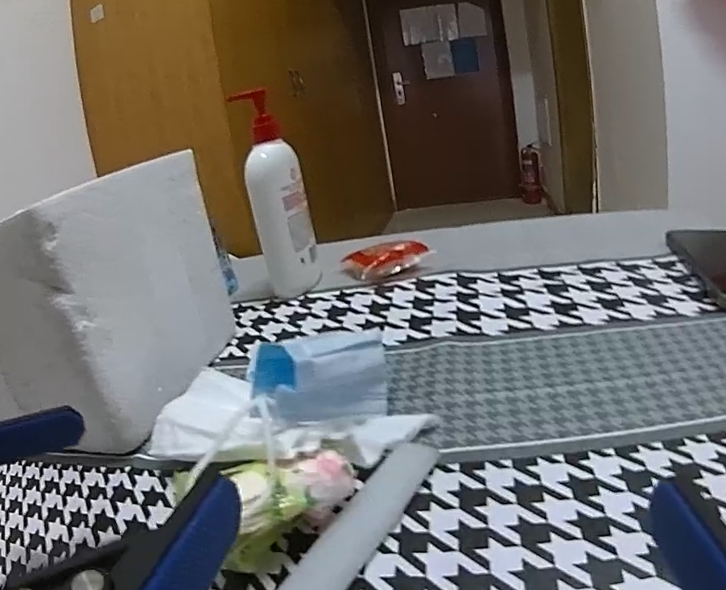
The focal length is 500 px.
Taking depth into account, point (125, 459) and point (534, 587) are 25 cm apart.
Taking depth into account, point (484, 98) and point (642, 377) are 376 cm apart.
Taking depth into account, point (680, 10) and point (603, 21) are 56 cm apart.
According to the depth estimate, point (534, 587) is 15 cm from the camera.
